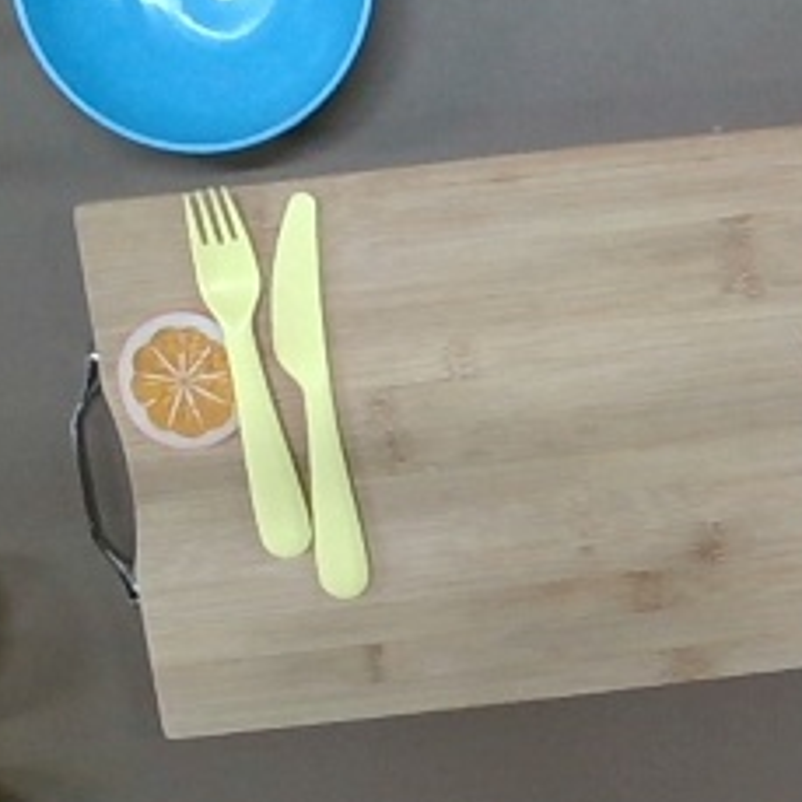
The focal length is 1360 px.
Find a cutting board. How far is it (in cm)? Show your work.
Pixel: (611, 348)
Edge pixels: (478, 163), (534, 699)
Size in the image = √((534 - 478)² + (699 - 163)²) = 539 px
Actual size ≈ 23.4 cm
Depth = focal length · actual size / size in the image = 1360 · 23.4 / 539 = 59.0 cm
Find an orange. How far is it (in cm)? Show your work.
Pixel: (176, 365)
Edge pixels: (170, 313), (182, 445)
Size in the image = √((182 - 170)² + (445 - 313)²) = 133 px
Actual size ≈ 5.6 cm
Depth = focal length · actual size / size in the image = 1360 · 5.6 / 133 = 57.3 cm
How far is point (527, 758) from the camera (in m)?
0.615
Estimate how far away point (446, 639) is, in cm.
59.1
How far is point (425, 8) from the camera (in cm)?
55.9
